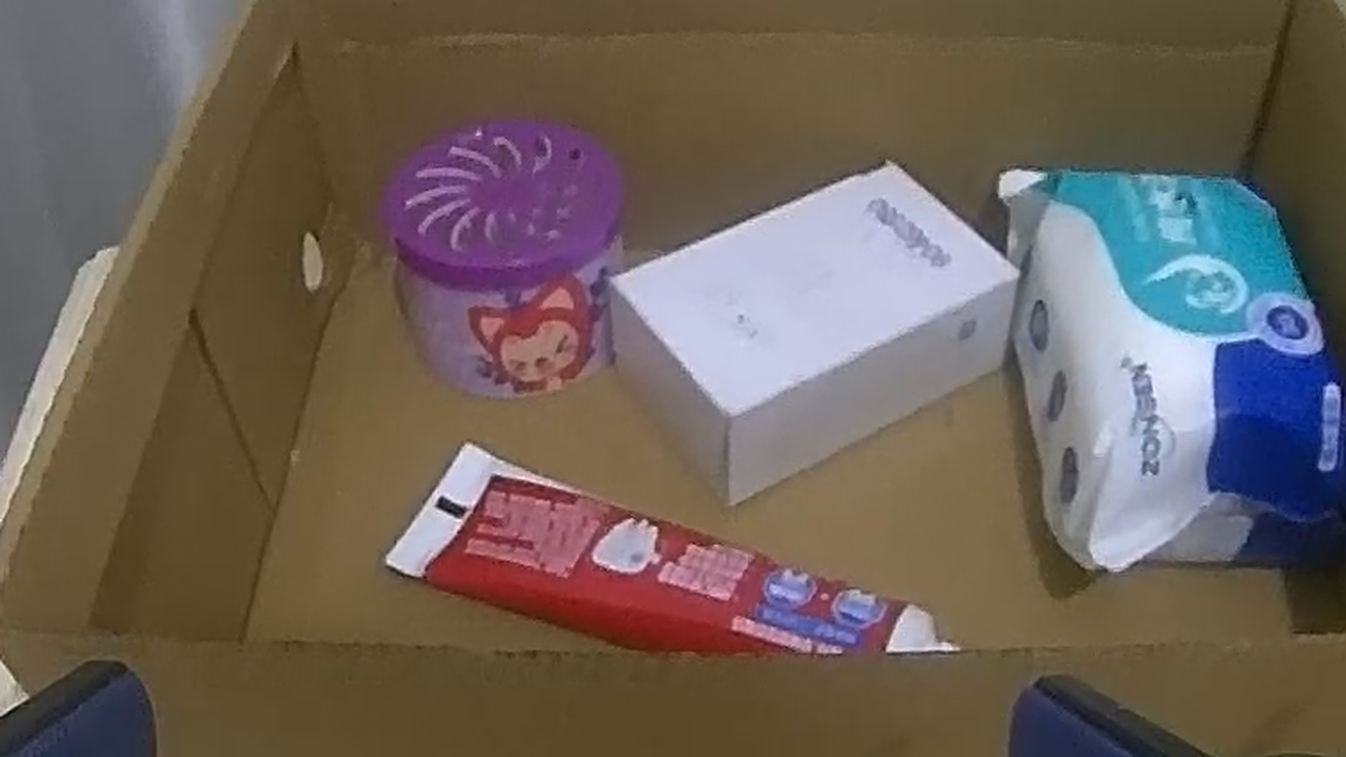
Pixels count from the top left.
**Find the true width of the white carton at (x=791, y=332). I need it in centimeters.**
Close to 6.9 cm.

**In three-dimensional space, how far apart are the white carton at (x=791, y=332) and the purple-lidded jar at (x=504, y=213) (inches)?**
They're about 3.4 in apart.

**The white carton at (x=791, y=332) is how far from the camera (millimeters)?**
That's 348 mm.

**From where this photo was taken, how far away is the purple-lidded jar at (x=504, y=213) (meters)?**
Close to 0.367 m.

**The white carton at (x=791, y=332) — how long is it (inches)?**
That's around 4.2 in.

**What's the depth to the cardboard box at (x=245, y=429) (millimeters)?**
That's 342 mm.

